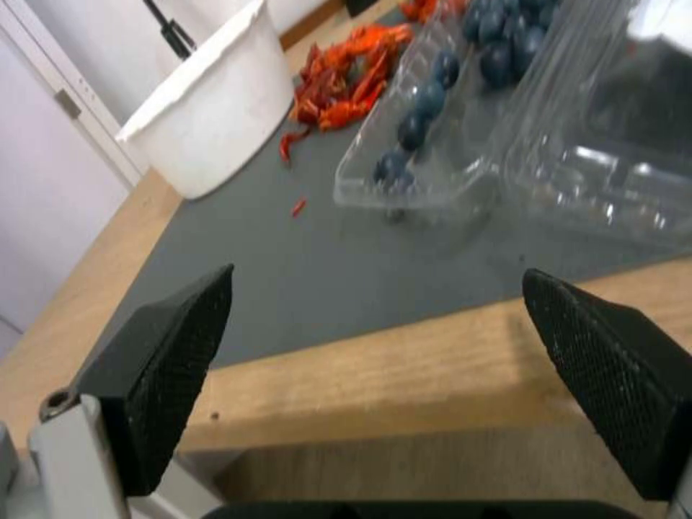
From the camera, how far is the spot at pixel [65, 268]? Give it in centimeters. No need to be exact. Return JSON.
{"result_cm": 79}
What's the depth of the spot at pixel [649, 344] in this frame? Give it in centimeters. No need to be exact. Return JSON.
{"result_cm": 8}
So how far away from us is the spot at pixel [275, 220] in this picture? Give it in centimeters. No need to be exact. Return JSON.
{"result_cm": 29}
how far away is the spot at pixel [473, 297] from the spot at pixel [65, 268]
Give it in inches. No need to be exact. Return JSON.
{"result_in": 37}
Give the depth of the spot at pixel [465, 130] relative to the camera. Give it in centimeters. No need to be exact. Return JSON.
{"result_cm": 22}
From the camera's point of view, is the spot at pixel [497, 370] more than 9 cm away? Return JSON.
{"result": true}
